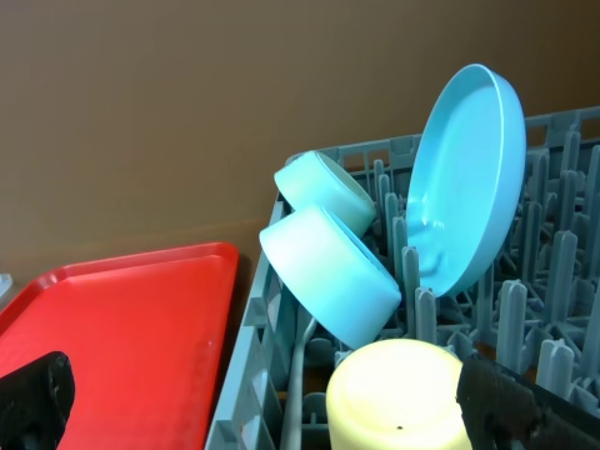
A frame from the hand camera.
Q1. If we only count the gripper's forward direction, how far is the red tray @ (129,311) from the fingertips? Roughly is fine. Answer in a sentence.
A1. Looking down the gripper's axis, the fingertips are behind the red tray @ (129,311) by 31 cm.

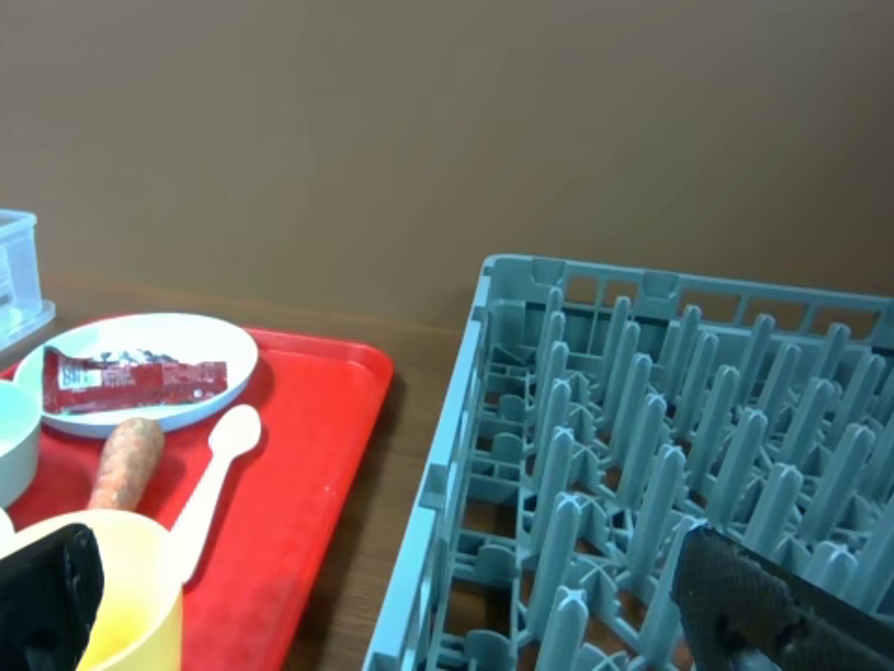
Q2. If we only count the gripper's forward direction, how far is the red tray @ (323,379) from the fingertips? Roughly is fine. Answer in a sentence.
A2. Looking down the gripper's axis, the fingertips are behind the red tray @ (323,379) by 38 cm.

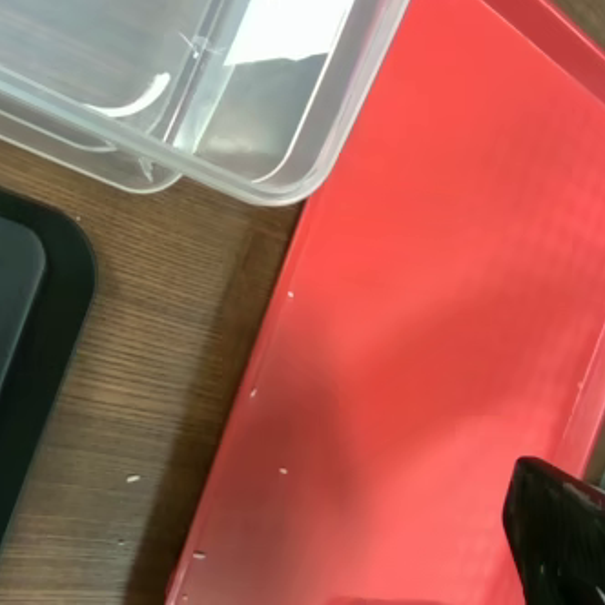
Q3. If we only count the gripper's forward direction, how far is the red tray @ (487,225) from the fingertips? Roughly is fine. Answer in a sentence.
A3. Looking down the gripper's axis, the fingertips are behind the red tray @ (487,225) by 25 cm.

